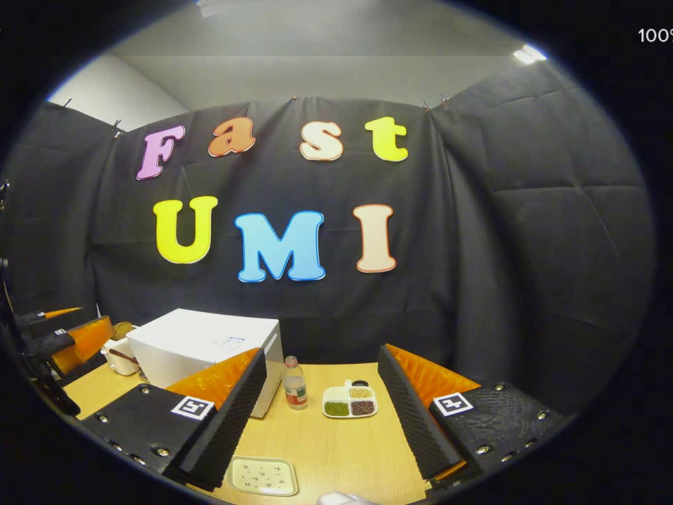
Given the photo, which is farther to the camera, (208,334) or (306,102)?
(306,102)

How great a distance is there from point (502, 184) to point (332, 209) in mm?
652

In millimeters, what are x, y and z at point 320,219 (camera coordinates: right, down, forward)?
(-60, -143, 857)

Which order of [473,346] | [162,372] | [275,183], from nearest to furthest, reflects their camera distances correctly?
1. [162,372]
2. [473,346]
3. [275,183]

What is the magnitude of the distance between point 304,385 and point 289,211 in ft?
2.247

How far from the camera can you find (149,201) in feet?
2.435

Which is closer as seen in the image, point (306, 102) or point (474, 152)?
point (474, 152)

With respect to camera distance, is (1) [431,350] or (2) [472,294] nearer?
(2) [472,294]

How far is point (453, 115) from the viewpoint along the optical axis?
719mm

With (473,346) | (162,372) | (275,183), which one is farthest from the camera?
(275,183)

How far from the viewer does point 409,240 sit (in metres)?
0.891

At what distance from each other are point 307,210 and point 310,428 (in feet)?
2.740

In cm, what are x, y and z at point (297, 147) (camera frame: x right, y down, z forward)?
(-15.6, -50.3, 84.3)

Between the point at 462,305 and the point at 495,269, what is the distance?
7.94 inches

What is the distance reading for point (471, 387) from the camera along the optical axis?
79mm

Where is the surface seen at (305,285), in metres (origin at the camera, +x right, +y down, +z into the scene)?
(-0.120, 0.146, 0.853)

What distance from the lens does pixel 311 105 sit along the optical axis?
0.849 meters

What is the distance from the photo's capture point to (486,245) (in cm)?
67.2

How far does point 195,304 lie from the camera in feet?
2.616

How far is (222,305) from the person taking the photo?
2.674 ft

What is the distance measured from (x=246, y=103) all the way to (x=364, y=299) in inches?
46.62

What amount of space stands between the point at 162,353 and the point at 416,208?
1.042 meters

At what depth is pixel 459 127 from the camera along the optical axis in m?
0.706
